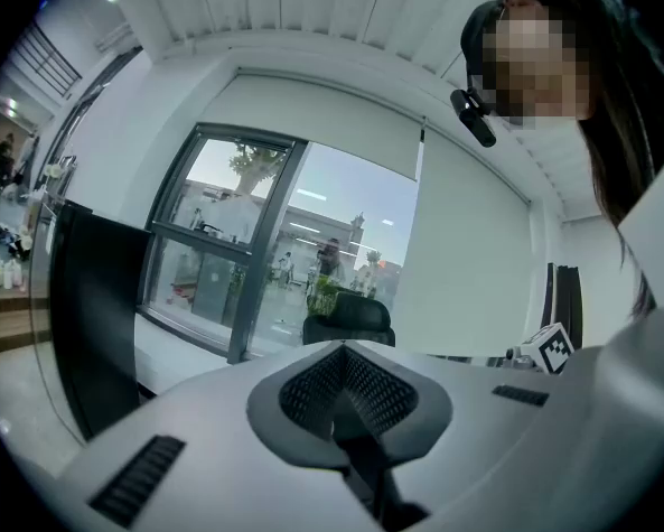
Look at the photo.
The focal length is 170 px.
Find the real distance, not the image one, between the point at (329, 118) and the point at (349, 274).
Approx. 1144 mm.

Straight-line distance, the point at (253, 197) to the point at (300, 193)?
Approx. 314 mm.

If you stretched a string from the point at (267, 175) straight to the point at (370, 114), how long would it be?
Approx. 931 mm.

